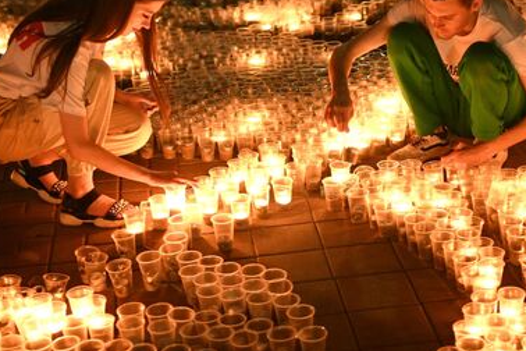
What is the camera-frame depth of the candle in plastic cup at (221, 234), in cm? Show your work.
Edge pixels: (220, 212), (228, 251)
Real span across the line of sight ~ 18.5 cm
Span in pixels = sqrt((228 - 220)**2 + (251 - 212)**2) = 40 px
Focal length ~ 1070 px
Distance = focal length * real span / span in pixels = 1070 * 18.5 / 40 = 494.9 cm
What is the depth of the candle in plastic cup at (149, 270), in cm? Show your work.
Edge pixels: (145, 251), (156, 289)
Real span across the line of sight ~ 17.4 cm
Span in pixels = sqrt((156 - 145)**2 + (289 - 251)**2) = 40 px
Distance = focal length * real span / span in pixels = 1070 * 17.4 / 40 = 465.4 cm
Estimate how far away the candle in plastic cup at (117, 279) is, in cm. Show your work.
Edge pixels: (118, 257), (120, 301)
Real span across the line of sight ~ 19.0 cm
Span in pixels = sqrt((120 - 118)**2 + (301 - 257)**2) = 44 px
Distance = focal length * real span / span in pixels = 1070 * 19.0 / 44 = 462.0 cm
